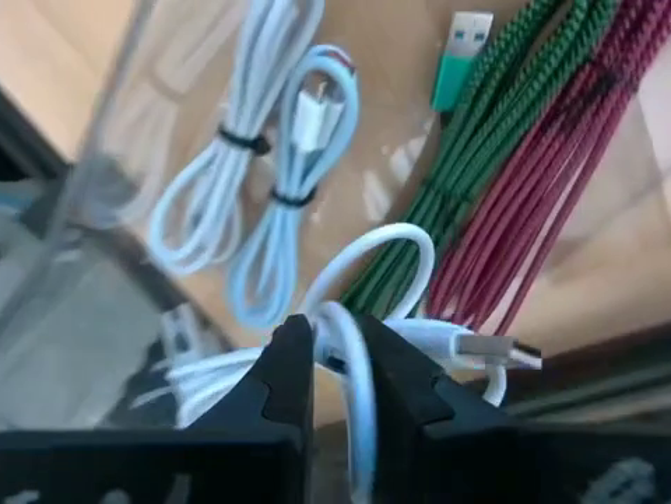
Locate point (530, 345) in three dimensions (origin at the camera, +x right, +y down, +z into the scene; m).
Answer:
(0.091, 0.044, 0.222)

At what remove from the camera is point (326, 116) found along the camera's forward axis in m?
0.15

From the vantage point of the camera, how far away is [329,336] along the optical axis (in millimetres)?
102

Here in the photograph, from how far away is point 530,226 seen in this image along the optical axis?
0.17 metres

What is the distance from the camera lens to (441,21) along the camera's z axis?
150 millimetres

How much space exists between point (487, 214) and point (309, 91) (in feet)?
0.25

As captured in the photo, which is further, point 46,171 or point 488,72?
point 46,171

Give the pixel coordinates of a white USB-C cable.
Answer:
[427,338]

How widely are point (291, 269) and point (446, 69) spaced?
0.300 feet

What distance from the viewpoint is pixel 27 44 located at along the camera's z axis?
15.9cm

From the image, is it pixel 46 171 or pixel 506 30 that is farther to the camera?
pixel 46 171

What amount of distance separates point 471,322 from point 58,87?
0.19 meters

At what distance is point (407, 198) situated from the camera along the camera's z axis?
18.5 centimetres

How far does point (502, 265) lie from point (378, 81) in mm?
80

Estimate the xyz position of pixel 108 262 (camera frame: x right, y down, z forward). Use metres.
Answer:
(-0.109, 0.005, 0.208)

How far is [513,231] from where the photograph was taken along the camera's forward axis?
0.17 m

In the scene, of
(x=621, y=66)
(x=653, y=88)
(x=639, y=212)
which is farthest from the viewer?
(x=639, y=212)

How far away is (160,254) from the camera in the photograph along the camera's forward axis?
19.5cm
